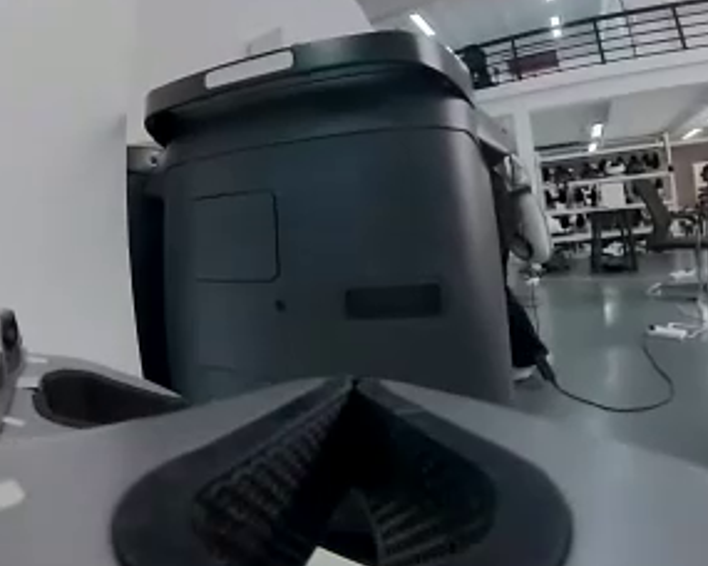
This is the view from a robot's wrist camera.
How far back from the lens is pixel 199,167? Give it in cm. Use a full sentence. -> Relative to the camera, pixel 199,167 sits at a depth of 51.6 centimeters.
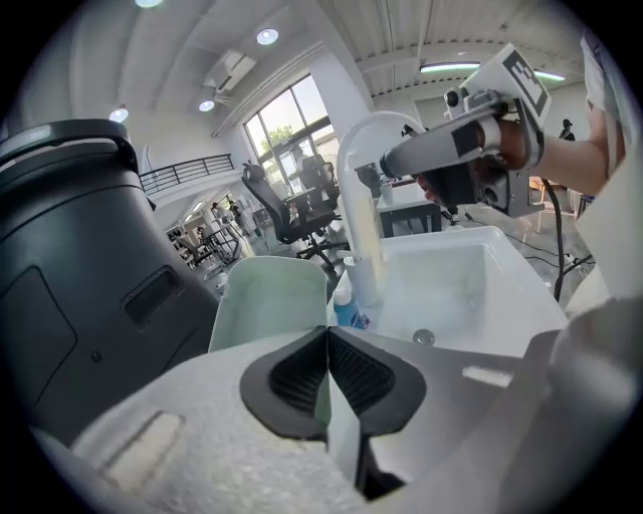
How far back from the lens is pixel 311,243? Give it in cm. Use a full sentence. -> Relative to the camera, pixel 311,243 sits at a depth of 154.4 centimeters.
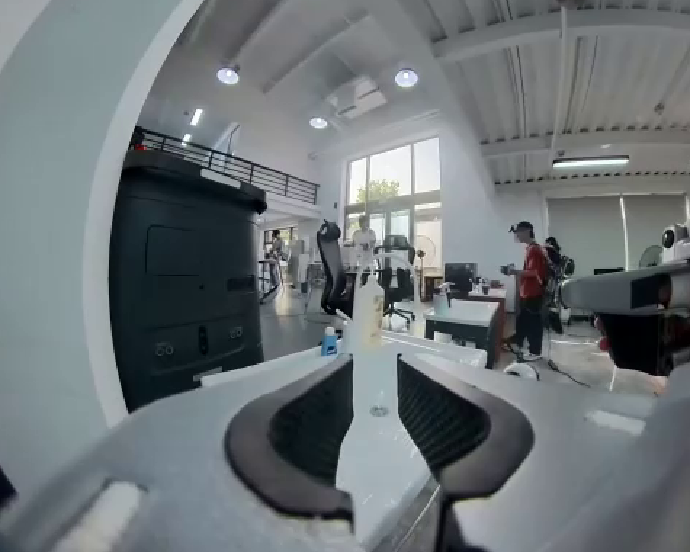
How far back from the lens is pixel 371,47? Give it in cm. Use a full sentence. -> Relative to the camera, pixel 371,47 sits at a depth of 283.6 centimeters.
